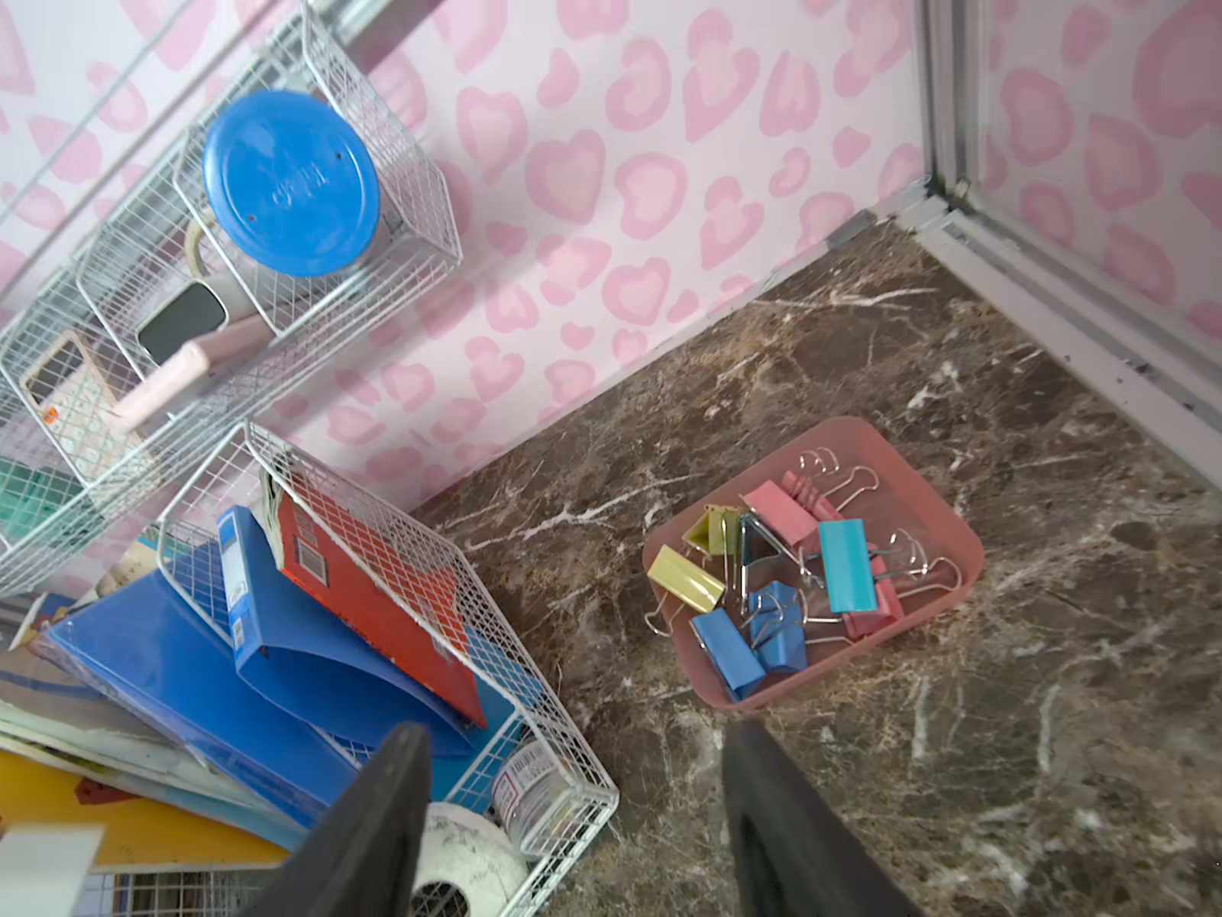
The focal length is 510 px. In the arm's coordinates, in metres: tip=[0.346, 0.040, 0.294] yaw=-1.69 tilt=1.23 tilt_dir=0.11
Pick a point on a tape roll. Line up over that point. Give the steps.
Tape roll: at (470, 857)
Where the gripper would land: (858, 870)
Gap right in the image ≈ -0.219 m
Gap up in the image ≈ 0.009 m
Image right, in the arm's axes = (cos(yaw), sin(yaw)) = (cos(-1.69), sin(-1.69)) = (-0.119, -0.993)
Image up, in the arm's axes = (-sin(yaw), cos(yaw)) = (0.993, -0.119)
Move = gap right · image right + gap up · image up = -0.219 · (-0.119, -0.993) + 0.009 · (0.993, -0.119) = (0.035, 0.216) m
New position = tip + move = (0.346, 0.040) + (0.035, 0.216) = (0.381, 0.256) m
Length of the move = √(0.035² + 0.216²) = 0.219 m
Lined up to begin with (within 0.02 m)? 0.219 ≥ 0.02, so no
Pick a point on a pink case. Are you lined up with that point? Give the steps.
Pink case: at (214, 351)
Where the gripper would land: (858, 870)
Gap right in the image ≈ -0.205 m
Gap up in the image ≈ 0.201 m
Image right, in the arm's axes = (cos(yaw), sin(yaw)) = (cos(-1.69), sin(-1.69)) = (-0.119, -0.993)
Image up, in the arm's axes = (-sin(yaw), cos(yaw)) = (0.993, -0.119)
Move = gap right · image right + gap up · image up = -0.205 · (-0.119, -0.993) + 0.201 · (0.993, -0.119) = (0.224, 0.180) m
New position = tip + move = (0.346, 0.040) + (0.224, 0.180) = (0.570, 0.220) m
Length of the move = √(0.224² + 0.180²) = 0.287 m
Lined up (within 0.02 m)? 0.287 ≥ 0.02, so no
